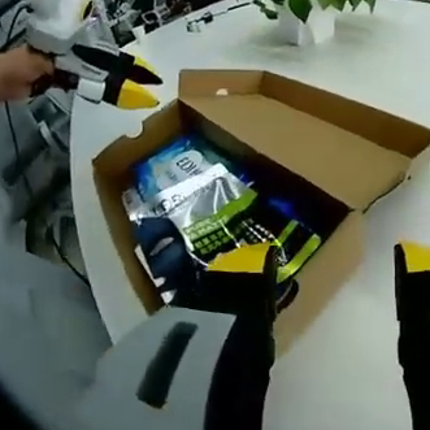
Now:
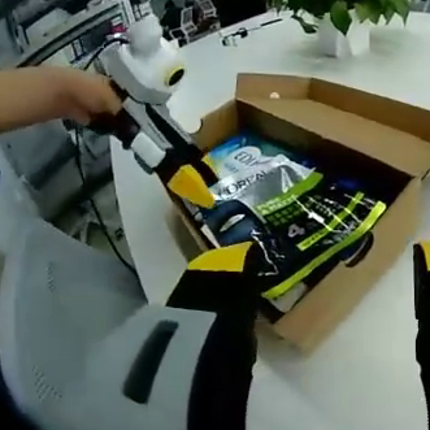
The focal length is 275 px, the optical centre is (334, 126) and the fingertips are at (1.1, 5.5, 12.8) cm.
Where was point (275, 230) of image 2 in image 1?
[202, 259]
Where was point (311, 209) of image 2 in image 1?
[240, 236]
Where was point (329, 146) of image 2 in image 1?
[264, 161]
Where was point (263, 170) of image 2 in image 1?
[199, 183]
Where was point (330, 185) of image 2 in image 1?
[263, 207]
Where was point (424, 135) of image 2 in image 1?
[382, 142]
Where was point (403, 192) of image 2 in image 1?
[340, 227]
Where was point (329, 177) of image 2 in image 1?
[263, 196]
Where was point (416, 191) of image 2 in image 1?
[357, 224]
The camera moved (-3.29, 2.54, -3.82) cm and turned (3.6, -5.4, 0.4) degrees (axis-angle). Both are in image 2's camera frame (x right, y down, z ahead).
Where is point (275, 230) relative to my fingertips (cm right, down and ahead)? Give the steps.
Same point in image 1: (202, 259)
Lens distortion: too large to triangulate
Depth by eye ≈ 20.7 cm
Right of the camera ≈ -4.7 cm
Down from the camera ≈ 8.4 cm
From the fingertips = (right, down, depth) − fingertips = (-4.7, 8.4, 20.7) − (1.1, 5.5, 12.8) = (-5.8, 2.9, 7.9) cm
Would closing now pinch that exact spot? no
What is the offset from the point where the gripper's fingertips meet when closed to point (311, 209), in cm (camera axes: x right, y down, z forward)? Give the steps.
Same point in image 1: (240, 236)
Lens distortion: too large to triangulate
Depth by eye ≈ 22.8 cm
Right of the camera ≈ -2.0 cm
Down from the camera ≈ 7.2 cm
From the fingertips = (right, down, depth) − fingertips = (-2.0, 7.2, 22.8) − (1.1, 5.5, 12.8) = (-3.1, 1.7, 10.0) cm
Would closing now pinch that exact spot? no
